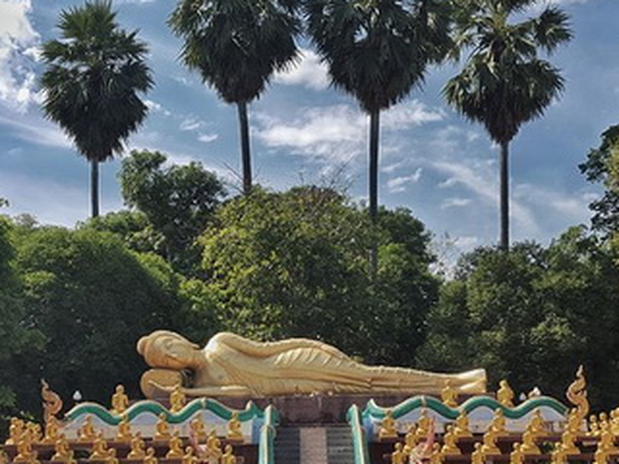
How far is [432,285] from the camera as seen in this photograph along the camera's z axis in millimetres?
40473

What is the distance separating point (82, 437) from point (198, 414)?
2991 millimetres

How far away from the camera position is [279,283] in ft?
105

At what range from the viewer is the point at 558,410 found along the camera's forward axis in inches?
954

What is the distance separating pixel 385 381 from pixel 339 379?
50.8 inches

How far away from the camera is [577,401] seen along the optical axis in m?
24.0

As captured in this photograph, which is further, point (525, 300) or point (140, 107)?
point (140, 107)

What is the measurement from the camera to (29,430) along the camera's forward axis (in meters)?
22.0

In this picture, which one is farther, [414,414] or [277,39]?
[277,39]

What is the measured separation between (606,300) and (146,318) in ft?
51.4

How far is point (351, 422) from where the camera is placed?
23.1m

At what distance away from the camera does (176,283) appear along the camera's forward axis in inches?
1383

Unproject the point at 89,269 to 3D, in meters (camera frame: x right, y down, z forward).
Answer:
(-7.23, 1.24, 31.88)

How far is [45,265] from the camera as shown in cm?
3172

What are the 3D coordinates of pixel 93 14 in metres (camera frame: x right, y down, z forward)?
(-9.09, -9.17, 40.94)

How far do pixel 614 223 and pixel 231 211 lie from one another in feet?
49.0

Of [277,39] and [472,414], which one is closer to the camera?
[472,414]

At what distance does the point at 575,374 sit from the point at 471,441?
11.6 m

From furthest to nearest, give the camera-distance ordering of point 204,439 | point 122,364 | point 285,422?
point 122,364 → point 285,422 → point 204,439

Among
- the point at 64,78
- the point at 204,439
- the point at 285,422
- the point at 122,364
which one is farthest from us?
the point at 64,78

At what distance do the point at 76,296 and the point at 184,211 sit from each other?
1482cm

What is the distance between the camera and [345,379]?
2629 centimetres

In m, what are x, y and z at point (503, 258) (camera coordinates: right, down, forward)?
(6.79, 0.91, 33.80)
